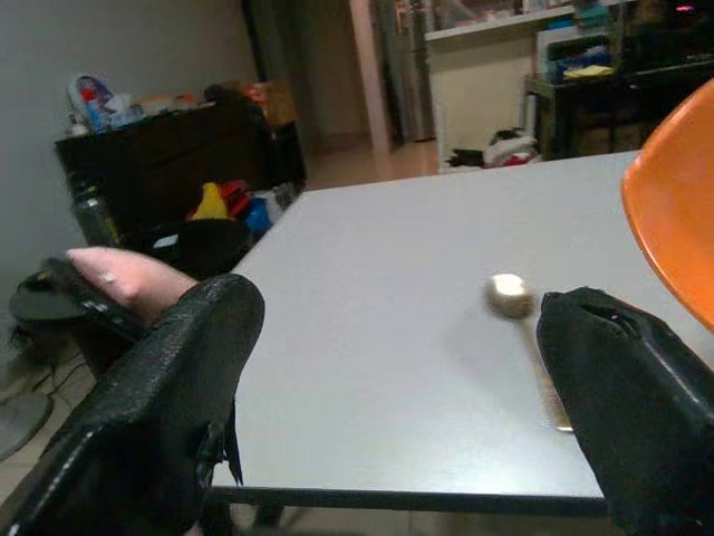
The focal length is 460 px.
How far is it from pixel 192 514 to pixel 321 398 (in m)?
0.274

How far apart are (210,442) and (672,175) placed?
0.858 feet

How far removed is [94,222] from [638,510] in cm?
159.7

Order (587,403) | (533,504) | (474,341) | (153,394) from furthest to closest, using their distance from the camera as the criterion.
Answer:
(474,341), (533,504), (587,403), (153,394)

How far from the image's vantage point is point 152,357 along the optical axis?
0.213 ft

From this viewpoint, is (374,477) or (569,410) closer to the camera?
(569,410)

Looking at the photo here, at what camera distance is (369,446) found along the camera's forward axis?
28.7 centimetres

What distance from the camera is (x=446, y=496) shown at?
0.247 meters

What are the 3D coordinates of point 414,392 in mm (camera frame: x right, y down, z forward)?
(37, 87, 325)

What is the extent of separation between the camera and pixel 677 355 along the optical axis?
0.066 meters

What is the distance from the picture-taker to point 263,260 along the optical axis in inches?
23.87

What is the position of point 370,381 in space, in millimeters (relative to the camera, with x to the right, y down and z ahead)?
(7, 84, 344)

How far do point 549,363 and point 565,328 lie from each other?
0.43 inches

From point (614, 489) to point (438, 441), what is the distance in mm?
219

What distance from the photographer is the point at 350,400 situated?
328 millimetres

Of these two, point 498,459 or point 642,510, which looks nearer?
point 642,510

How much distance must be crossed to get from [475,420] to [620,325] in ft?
0.773

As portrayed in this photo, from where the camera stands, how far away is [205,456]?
0.226ft

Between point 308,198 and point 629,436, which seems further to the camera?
point 308,198

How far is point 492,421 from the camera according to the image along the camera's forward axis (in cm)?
28.8

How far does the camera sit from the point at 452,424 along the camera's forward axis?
11.50 inches

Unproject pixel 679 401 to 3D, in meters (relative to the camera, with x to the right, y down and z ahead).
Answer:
(0.044, 0.018, 0.063)

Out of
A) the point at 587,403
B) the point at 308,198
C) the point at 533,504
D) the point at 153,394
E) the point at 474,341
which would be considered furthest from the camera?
the point at 308,198
